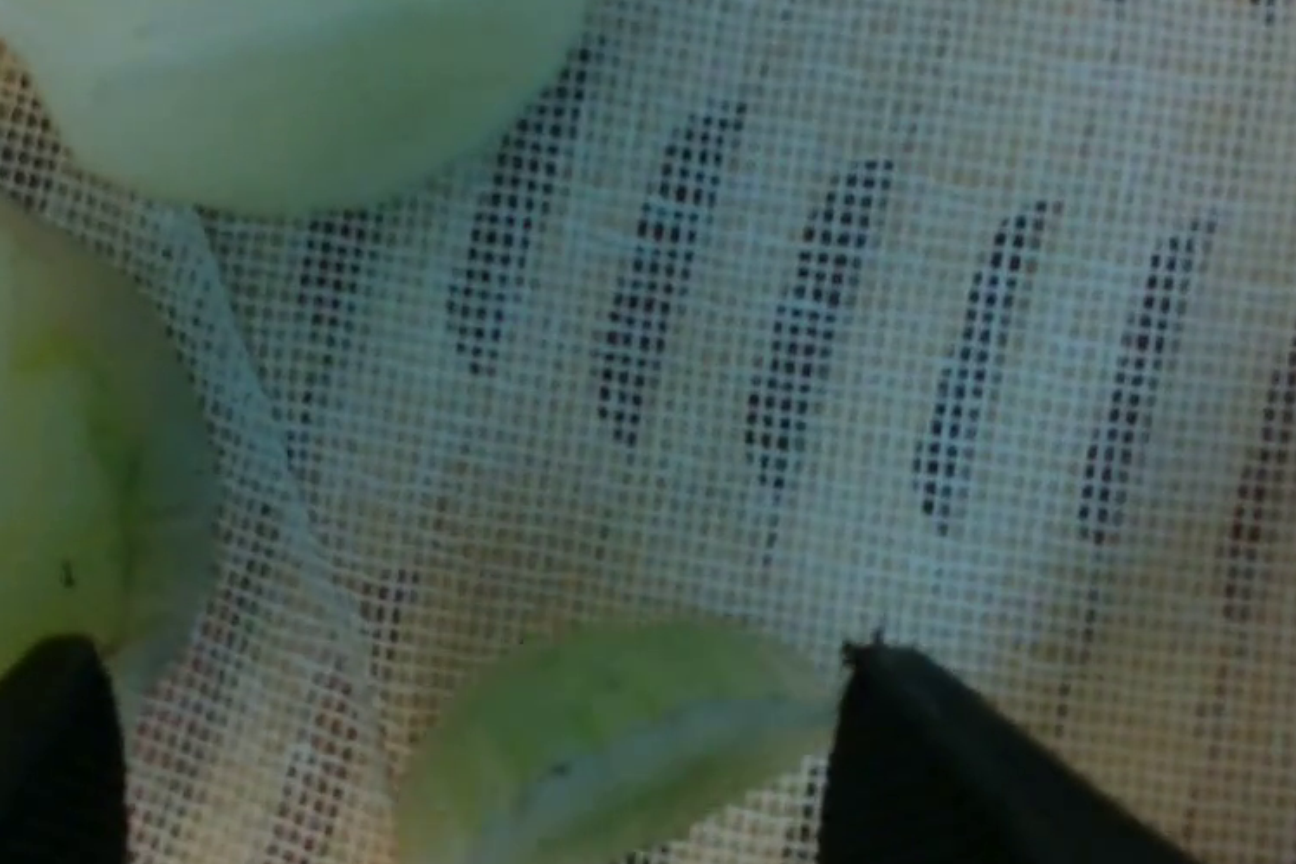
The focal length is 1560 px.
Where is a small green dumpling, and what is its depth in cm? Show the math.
Pixel: (598, 752)
Edges: (398, 851), (784, 644)
Apparent size = √((784 − 398)² + (851 − 644)²) = 438 px
Physical size ≈ 3.7 cm
Depth = focal length × physical size ÷ apparent size = 1560 × 3.7 ÷ 438 = 13.2 cm
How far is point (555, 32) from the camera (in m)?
0.128
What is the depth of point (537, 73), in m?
0.129
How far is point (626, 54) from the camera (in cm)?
13.8
